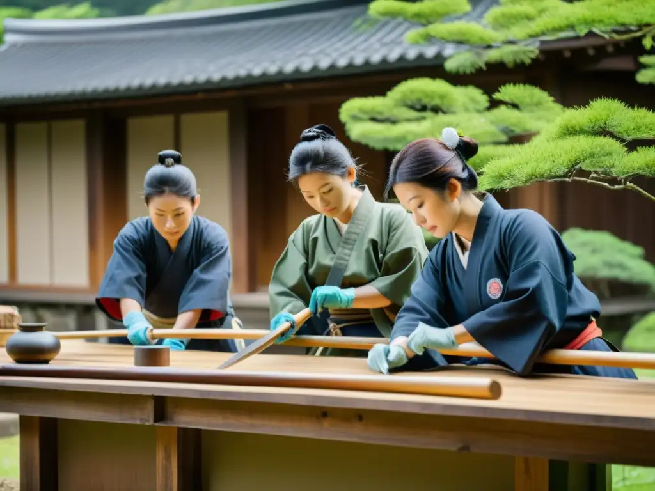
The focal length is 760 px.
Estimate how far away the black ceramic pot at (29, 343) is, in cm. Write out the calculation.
Endpoints: (5, 344), (60, 344)
Real span ≈ 26.4 cm
Span in pixels = 60 - 5 = 55 px
Depth = focal length * real span / span in pixels = 760 * 26.4 / 55 = 364.8 cm
